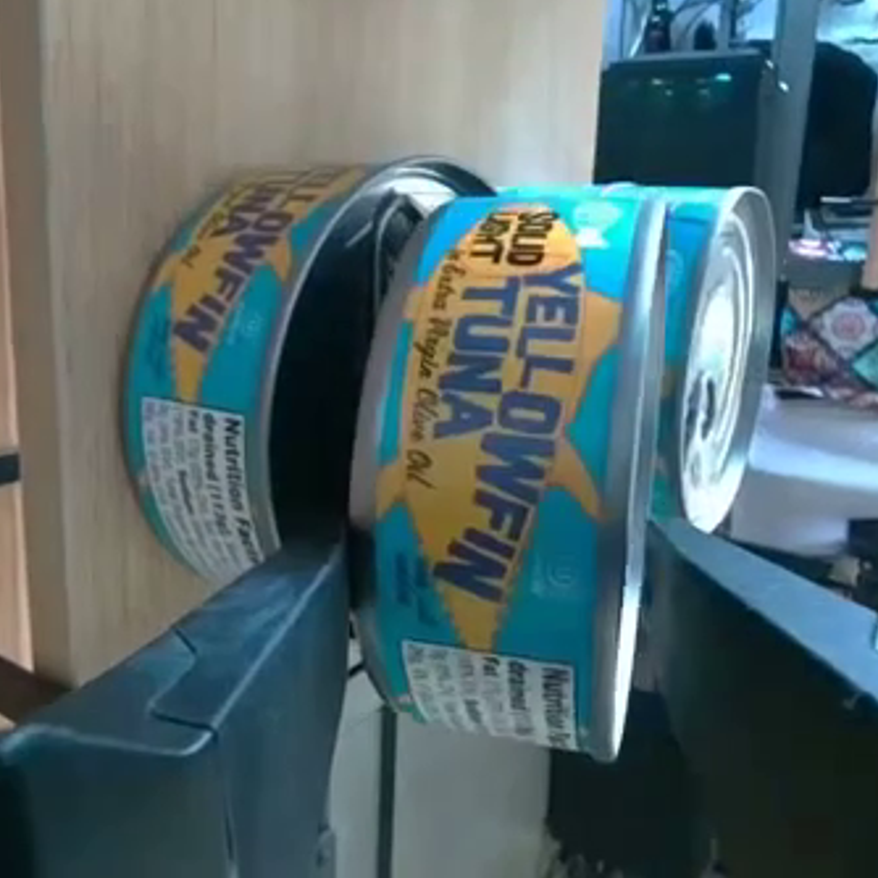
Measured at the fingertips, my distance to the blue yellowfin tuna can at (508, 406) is 2.1 cm.
